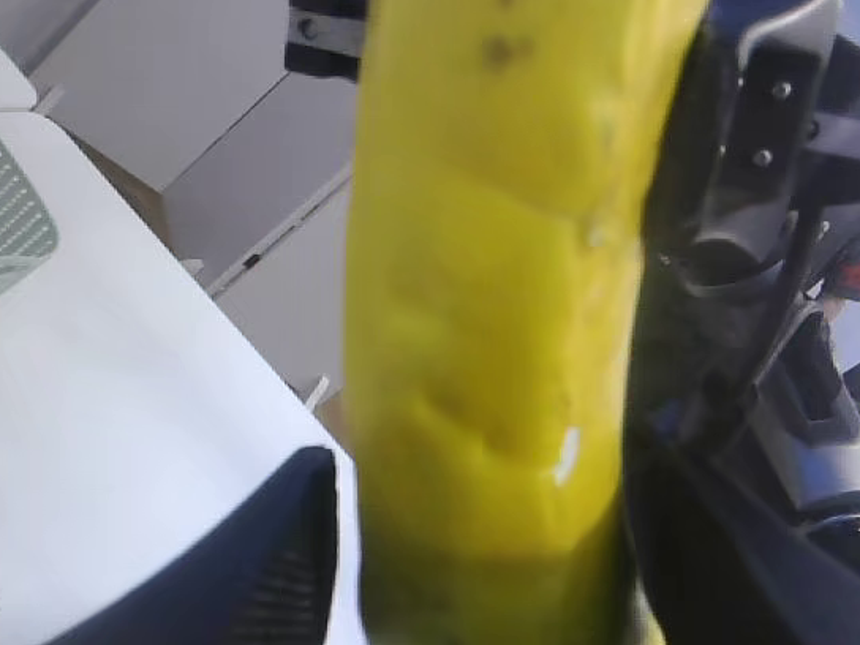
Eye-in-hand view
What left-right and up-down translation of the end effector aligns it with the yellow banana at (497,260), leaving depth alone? 0.1cm to the left, 4.5cm up.
